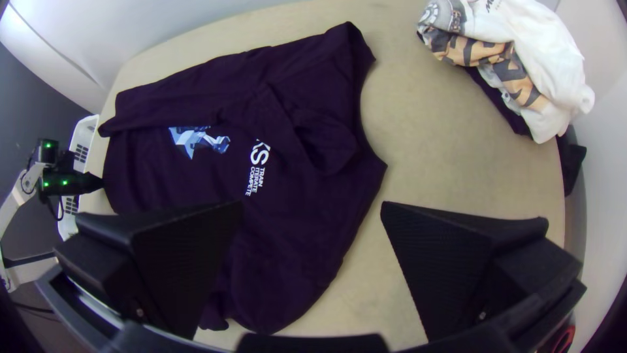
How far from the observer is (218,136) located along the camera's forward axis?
333 mm

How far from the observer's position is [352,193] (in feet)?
0.828

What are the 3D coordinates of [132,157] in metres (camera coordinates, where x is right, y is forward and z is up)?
(-0.389, 0.364, -0.017)

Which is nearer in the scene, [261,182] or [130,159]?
[261,182]

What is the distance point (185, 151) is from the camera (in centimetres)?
34.0

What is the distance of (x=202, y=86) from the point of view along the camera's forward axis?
0.369m

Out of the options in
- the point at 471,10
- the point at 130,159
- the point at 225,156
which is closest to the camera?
the point at 471,10

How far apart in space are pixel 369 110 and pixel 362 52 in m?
0.095

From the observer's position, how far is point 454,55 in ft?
0.780

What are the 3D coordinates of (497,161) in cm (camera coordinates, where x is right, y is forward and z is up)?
(25.0, 23.1, -1.6)

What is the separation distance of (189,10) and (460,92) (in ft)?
2.148

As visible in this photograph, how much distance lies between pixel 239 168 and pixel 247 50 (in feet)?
0.789

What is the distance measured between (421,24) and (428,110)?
0.119 m

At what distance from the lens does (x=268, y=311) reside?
213 mm

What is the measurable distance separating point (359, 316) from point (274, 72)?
360mm

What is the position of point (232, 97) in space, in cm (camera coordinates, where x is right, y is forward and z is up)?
(-13.2, 34.0, 8.4)

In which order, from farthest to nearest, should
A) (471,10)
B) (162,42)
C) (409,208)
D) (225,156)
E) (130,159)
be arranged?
(162,42)
(130,159)
(225,156)
(471,10)
(409,208)

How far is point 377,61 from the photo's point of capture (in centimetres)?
32.1

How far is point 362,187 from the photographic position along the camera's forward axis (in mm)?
252

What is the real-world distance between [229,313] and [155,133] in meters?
0.356

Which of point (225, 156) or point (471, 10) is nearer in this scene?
point (471, 10)

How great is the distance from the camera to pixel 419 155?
26.1cm

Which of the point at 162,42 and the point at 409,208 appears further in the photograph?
the point at 162,42
